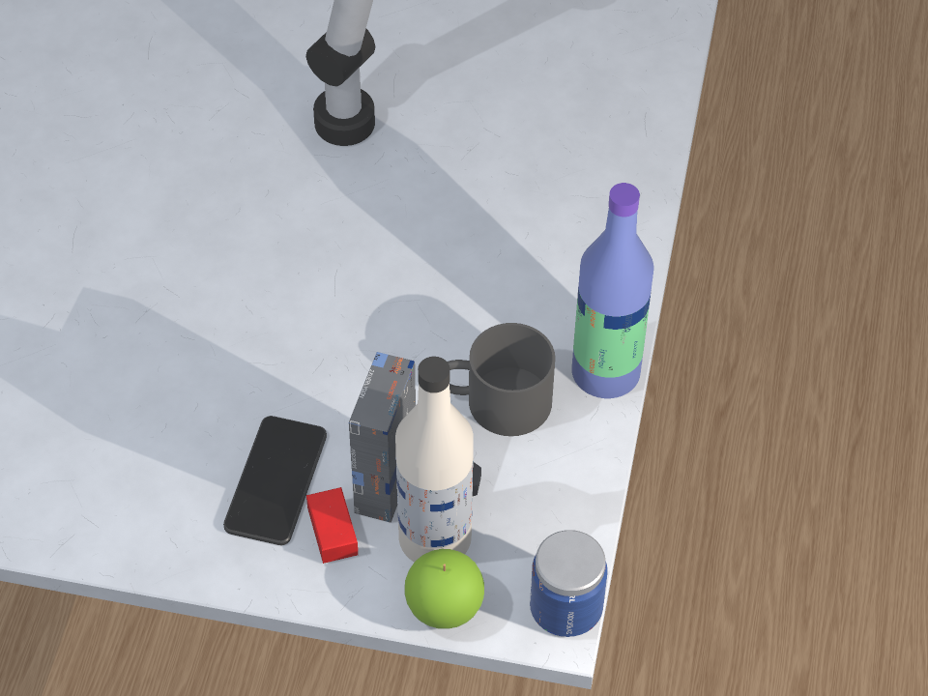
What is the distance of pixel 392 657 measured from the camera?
312.0 cm

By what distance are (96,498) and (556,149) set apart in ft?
2.292

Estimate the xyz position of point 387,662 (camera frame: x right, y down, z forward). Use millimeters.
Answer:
(-111, 455, 3115)

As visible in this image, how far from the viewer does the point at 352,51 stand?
244.7 centimetres

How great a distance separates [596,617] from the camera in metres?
2.167

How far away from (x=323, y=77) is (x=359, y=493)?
530mm

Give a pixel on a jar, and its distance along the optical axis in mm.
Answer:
(568,583), 2104 mm

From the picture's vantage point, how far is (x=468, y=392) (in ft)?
7.633

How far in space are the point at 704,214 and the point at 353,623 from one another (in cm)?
159.9

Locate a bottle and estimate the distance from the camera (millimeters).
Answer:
[434, 468], 2072 millimeters

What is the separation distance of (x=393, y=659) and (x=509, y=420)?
915 mm

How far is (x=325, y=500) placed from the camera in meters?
2.238

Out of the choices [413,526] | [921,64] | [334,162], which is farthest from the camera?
[921,64]

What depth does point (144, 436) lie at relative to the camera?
2.317 metres

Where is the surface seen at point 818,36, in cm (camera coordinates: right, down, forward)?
(63.5, -55.8, 385.6)

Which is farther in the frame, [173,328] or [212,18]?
[212,18]

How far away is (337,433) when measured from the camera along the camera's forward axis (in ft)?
7.614

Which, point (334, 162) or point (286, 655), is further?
point (286, 655)

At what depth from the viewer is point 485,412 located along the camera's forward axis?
2300mm
